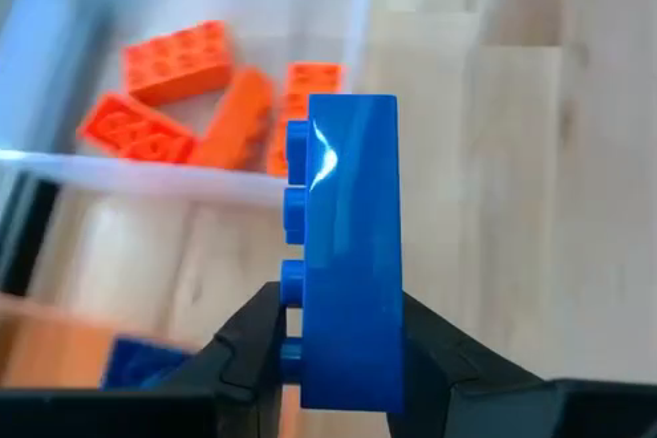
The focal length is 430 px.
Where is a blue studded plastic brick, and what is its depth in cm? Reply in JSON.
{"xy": [351, 341], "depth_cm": 8.1}
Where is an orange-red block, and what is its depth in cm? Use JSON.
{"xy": [177, 67], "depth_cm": 24.5}
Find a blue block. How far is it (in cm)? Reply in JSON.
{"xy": [142, 361], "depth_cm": 20.1}
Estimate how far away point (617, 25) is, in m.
0.215
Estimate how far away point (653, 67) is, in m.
0.206
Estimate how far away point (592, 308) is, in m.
0.188
